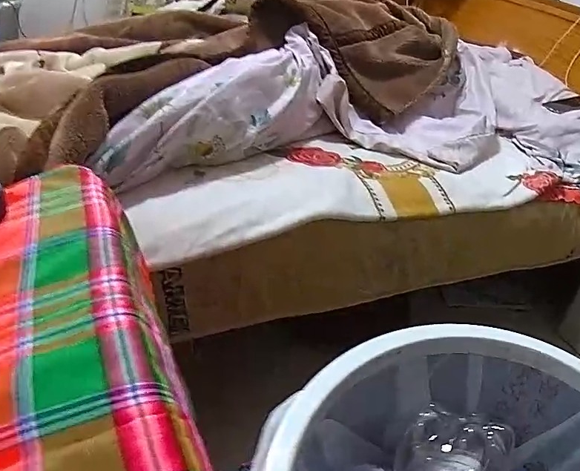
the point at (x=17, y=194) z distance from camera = 0.37 meters
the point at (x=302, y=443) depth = 0.19 meters
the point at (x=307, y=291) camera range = 0.63 meters
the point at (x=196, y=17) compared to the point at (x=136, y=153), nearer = the point at (x=136, y=153)
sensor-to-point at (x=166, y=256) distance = 0.54 meters
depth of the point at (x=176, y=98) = 0.60 meters
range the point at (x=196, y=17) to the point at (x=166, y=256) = 1.08 meters
